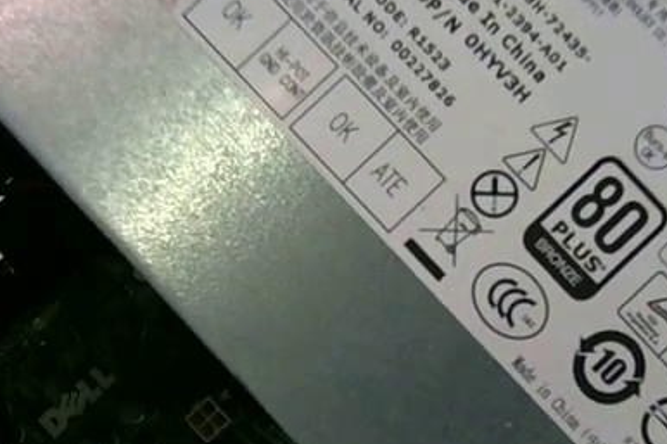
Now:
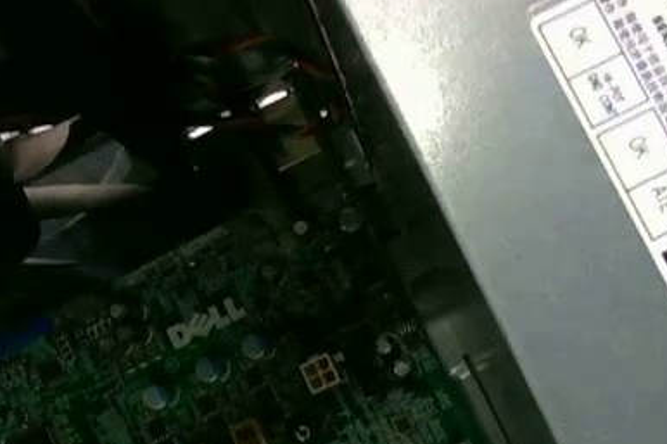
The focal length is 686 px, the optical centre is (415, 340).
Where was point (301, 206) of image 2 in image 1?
hidden
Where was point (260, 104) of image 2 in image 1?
hidden
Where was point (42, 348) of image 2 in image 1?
out of view
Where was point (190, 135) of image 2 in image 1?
out of view
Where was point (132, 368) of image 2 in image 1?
out of view
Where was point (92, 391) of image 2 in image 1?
out of view
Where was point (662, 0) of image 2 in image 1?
out of view
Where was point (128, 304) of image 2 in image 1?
out of view
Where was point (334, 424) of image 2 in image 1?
out of view
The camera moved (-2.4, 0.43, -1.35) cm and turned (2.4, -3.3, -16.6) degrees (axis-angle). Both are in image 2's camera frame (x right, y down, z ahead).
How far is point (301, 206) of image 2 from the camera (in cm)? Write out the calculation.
Same point in image 1: hidden, so can't triangulate
Depth ≈ 22.3 cm
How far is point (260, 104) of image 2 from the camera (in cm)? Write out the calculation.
Same point in image 1: hidden, so can't triangulate
Depth ≈ 18.9 cm
